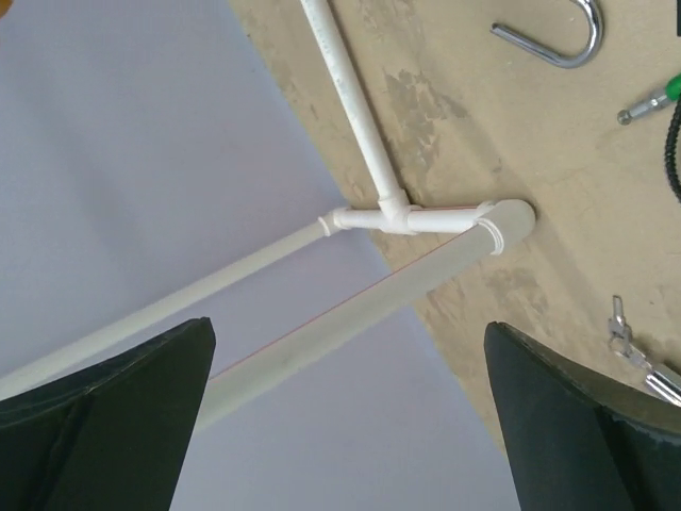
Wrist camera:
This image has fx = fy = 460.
Compare the depth of the spot at pixel column 628, row 278 and the spot at pixel column 492, row 377; which is closer to the camera?
(1) the spot at pixel column 628, row 278
(2) the spot at pixel column 492, row 377
2

Do you think the spot at pixel column 312, row 401 or the spot at pixel column 540, row 195 is closer to the camera?
(1) the spot at pixel column 540, row 195
(2) the spot at pixel column 312, row 401
1

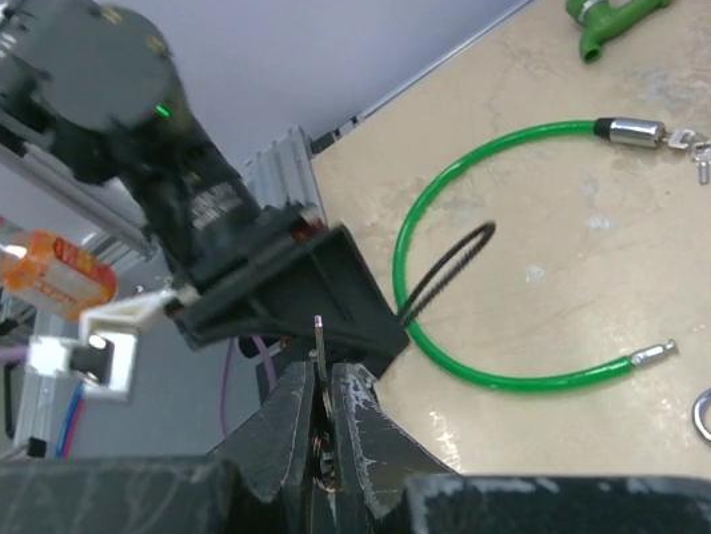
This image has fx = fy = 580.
Compare the depth of the spot at pixel column 532, row 361 and the spot at pixel column 110, row 52; which is closer to the camera?
(1) the spot at pixel column 532, row 361
(2) the spot at pixel column 110, row 52
2

Do you think the spot at pixel column 483, row 155 or the spot at pixel column 66, row 285 is closer to the camera?
(1) the spot at pixel column 483, row 155
(2) the spot at pixel column 66, row 285
1

